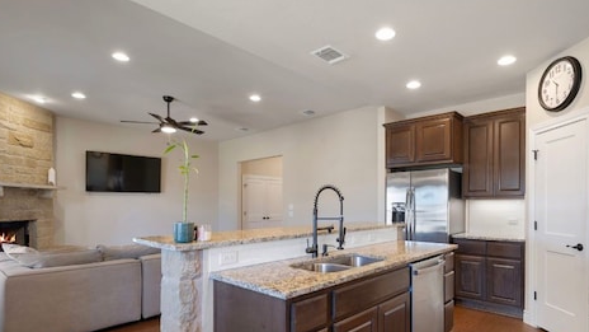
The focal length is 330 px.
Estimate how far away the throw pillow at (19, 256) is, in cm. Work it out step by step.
Edges: (2, 247), (37, 260)
Real span ≈ 36.8 cm
Apparent span = √((37 - 2)² + (260 - 247)²) = 37 px
Depth = focal length × real span / apparent span = 330 × 36.8 / 37 = 328.2 cm
